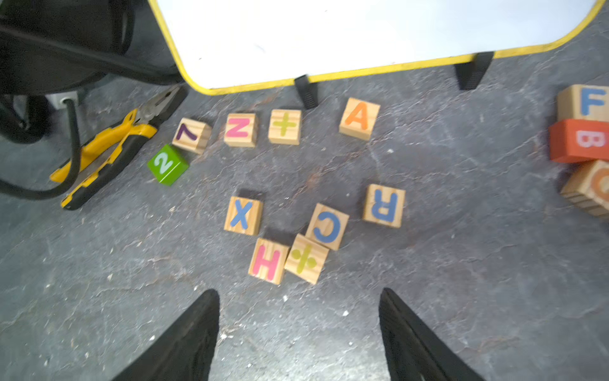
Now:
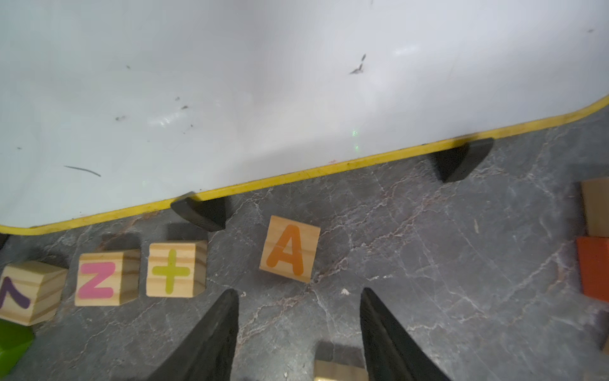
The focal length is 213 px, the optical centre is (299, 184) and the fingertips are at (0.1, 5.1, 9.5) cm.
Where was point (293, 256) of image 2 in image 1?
[362, 119]
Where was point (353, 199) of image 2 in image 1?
[400, 99]
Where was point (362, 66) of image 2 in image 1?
out of view
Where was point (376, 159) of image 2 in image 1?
[420, 64]
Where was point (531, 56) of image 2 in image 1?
out of view
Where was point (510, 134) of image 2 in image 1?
[506, 55]
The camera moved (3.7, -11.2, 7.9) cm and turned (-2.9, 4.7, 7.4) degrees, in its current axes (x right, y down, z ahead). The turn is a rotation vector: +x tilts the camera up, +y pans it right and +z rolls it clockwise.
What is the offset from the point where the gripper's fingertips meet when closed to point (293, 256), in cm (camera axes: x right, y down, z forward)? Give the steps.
In image 1: (362, 119)
Lens distortion: small
Corrected for the turn = (362, 119) rotated by (2.9, -4.7, -7.4) degrees = (335, 102)
Shift in y = 102 - 256 = -154 px
Pixels from centre = 102 - 184 = -82 px
Depth = (focal length * move down - pixels from centre * move ahead) / shift = (213 * (-11.2) - (-82) * 7.9) / (-154) = (-2385.6 - (-647.8)) / (-154) = -1737.8 / (-154) = 11.3 cm
Right of the camera ~ -0.3 cm
Down from the camera ~ 3.5 cm
From the fingertips = (right, down, depth) - fingertips = (-0.3, 3.5, 11.3) - (0.1, 5.1, 9.5) = (-0.4, -1.6, 1.8) cm
If I closed now, would that point be between the fingertips? no
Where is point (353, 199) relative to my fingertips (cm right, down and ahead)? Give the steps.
In image 1: (400, 99)
Lens distortion: small, but non-square pixels can throw off triangulation
Estimated depth ~ 13.8 cm
Right of the camera = (x - centre x) * depth / focal length = (353 - 299) * 13.8 / 213 = 3.5 cm
Down from the camera = (y - centre y) * depth / focal length = (199 - 184) * 13.8 / 213 = 1.0 cm
From the fingertips = (right, down, depth) - fingertips = (3.5, 1.0, 13.8) - (0.1, 5.1, 9.5) = (3.4, -4.1, 4.3) cm
If I closed now, would that point be between the fingertips? no
